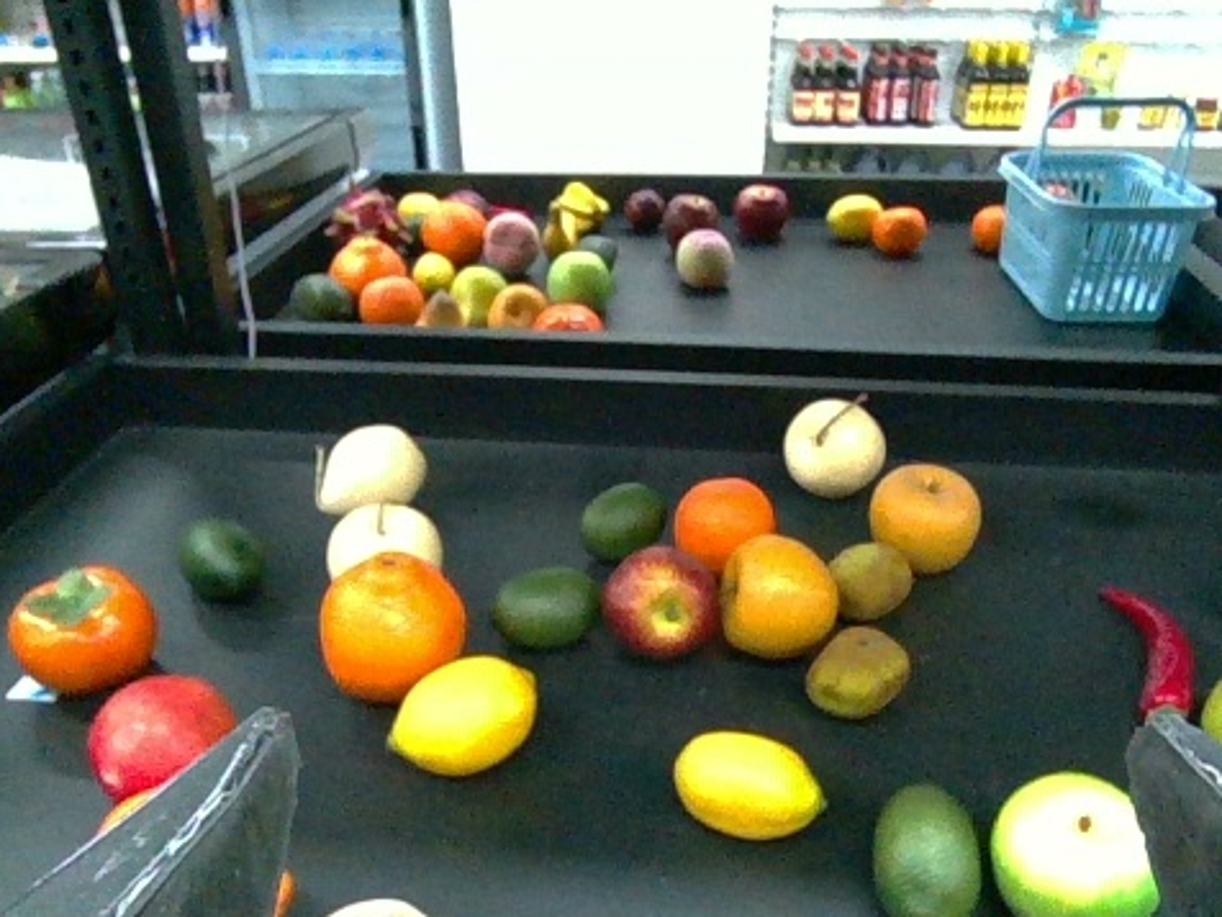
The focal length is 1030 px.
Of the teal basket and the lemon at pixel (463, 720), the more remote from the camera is the teal basket.
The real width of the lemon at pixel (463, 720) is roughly 76 mm.
